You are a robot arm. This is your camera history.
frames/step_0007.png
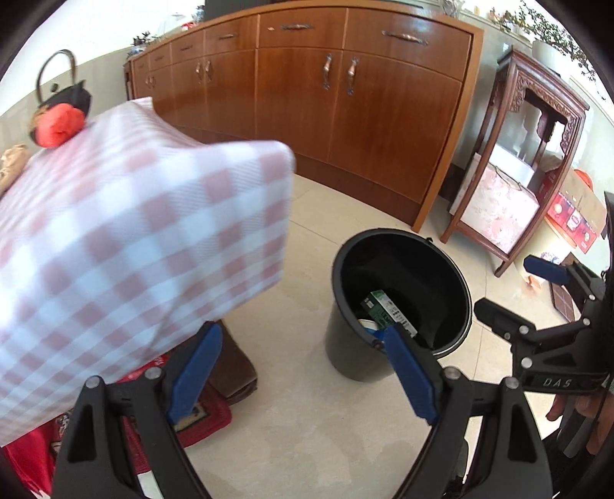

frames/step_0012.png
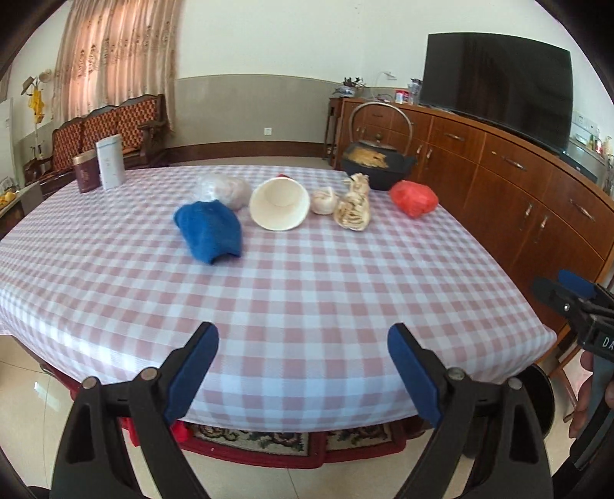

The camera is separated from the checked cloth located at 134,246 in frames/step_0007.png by 8.4 cm.
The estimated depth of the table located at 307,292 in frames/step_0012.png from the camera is 21.2 cm.
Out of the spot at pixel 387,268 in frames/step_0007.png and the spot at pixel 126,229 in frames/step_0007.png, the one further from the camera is the spot at pixel 387,268 in frames/step_0007.png.
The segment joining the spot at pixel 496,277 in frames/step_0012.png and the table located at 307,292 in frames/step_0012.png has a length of 28.1 cm.
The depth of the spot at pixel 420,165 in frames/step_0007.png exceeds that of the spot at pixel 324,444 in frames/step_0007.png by 27.6 cm.
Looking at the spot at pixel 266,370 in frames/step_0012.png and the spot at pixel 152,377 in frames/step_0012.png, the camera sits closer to the spot at pixel 152,377 in frames/step_0012.png.
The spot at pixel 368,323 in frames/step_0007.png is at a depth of 46.6 cm.
